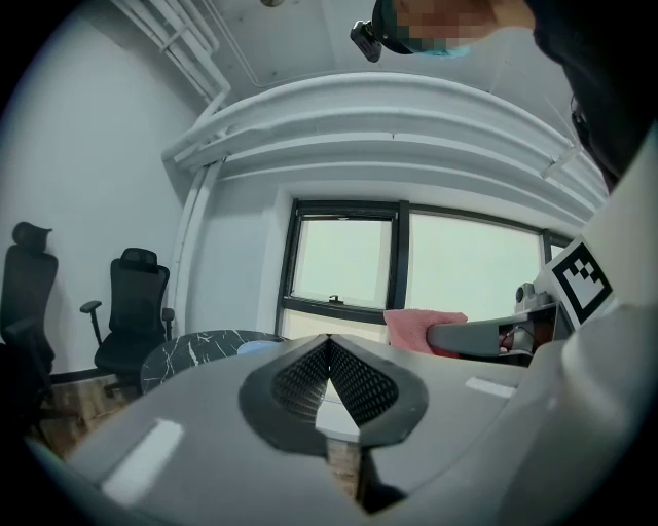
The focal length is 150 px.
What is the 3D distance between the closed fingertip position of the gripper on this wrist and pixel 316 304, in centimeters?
111.3

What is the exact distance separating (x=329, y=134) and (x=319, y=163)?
274mm

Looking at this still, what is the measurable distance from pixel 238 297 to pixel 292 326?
0.516 meters

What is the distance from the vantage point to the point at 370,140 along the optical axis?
2.712 feet

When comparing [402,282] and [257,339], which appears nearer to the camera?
[257,339]

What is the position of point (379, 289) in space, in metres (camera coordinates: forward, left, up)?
(1.161, -0.413, -0.234)

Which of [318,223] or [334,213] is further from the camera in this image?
[318,223]

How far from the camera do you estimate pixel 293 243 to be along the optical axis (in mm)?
1282

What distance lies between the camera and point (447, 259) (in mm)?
1019

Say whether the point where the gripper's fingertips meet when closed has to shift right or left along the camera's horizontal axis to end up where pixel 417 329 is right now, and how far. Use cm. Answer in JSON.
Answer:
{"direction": "right", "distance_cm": 9.3}

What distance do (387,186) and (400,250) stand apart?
455 mm

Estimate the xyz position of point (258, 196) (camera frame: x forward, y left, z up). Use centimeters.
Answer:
(110.3, 53.3, 48.9)

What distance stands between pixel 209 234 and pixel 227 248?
312 millimetres

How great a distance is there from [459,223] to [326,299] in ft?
4.180

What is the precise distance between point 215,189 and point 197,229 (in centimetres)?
52.9

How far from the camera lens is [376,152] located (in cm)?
91.7

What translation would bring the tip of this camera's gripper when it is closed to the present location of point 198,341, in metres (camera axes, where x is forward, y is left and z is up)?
(0.499, 0.669, -0.374)

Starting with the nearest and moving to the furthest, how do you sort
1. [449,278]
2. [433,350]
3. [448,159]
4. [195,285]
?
[433,350]
[448,159]
[449,278]
[195,285]

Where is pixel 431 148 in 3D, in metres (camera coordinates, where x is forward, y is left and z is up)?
(0.760, -0.674, 0.718)

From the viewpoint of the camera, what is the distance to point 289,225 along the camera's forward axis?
127.8 centimetres

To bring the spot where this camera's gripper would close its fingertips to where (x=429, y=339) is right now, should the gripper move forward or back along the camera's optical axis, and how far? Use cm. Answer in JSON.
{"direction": "forward", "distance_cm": 2.7}

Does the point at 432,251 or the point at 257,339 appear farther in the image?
the point at 432,251

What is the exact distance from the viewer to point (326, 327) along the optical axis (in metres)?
1.189

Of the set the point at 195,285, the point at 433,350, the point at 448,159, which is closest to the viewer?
the point at 433,350

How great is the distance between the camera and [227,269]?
1.075 metres

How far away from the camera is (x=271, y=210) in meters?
1.043

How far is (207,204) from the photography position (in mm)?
1259
